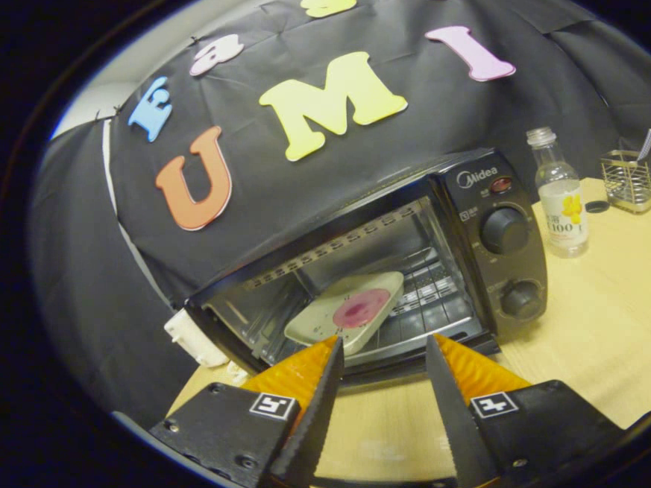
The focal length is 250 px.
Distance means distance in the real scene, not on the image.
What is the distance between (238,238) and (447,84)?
0.772m

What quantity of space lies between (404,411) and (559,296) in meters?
0.219

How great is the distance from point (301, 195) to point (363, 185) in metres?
0.165

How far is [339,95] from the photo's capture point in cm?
53.8

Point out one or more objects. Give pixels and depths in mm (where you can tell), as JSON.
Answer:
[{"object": "black electric oven", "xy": [493, 248], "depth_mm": 137}, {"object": "clear bottle", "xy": [560, 197]}, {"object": "wire basket", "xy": [623, 181]}, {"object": "pale plate", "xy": [321, 322], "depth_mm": 309}]

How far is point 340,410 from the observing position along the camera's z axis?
0.205 m

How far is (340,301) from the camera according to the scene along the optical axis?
1.134ft

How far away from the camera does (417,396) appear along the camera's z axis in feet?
0.574

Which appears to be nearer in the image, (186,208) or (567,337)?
(567,337)

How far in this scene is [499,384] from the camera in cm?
6.2

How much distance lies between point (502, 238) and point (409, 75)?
63.2cm

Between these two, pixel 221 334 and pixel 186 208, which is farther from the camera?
pixel 186 208

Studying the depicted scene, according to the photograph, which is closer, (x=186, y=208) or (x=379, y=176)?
(x=379, y=176)

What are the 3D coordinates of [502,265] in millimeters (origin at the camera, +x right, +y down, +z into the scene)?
(131, 19, 144)

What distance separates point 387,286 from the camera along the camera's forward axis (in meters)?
0.318

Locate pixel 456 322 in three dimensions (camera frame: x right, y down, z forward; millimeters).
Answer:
(125, 90, 198)

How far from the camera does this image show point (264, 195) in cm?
64.7

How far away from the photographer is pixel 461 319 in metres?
0.203
